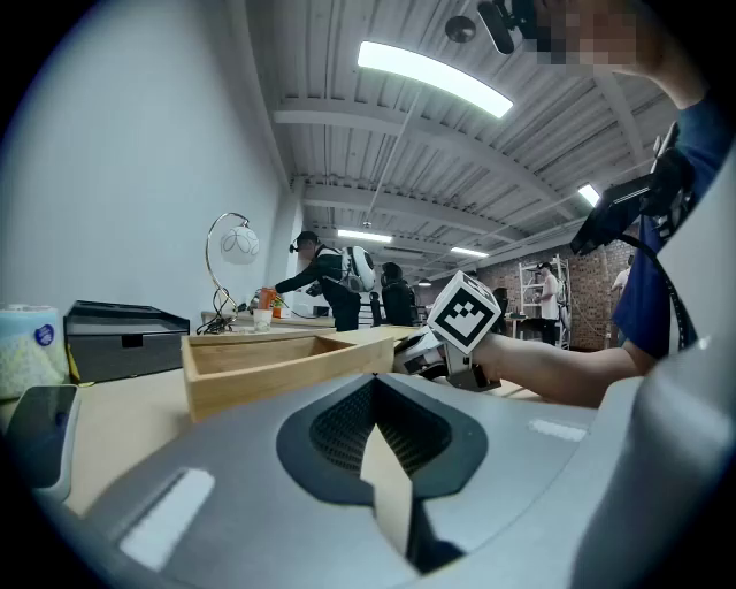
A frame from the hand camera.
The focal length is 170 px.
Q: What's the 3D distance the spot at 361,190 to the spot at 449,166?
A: about 5.7 feet
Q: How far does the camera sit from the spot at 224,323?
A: about 1.5 feet
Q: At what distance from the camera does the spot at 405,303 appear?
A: about 4.7 feet
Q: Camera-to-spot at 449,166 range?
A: about 7.8 feet
